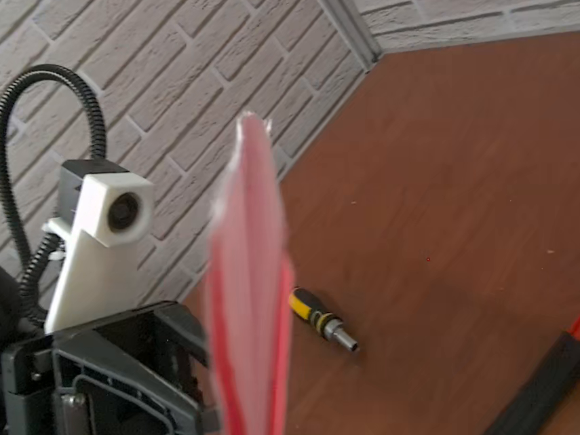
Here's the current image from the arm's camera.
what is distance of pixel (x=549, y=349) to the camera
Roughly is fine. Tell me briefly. 14 in, roughly.
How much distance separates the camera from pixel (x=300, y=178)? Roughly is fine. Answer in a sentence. Pixel (x=300, y=178) sits about 29 in away.
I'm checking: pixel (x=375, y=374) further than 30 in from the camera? no
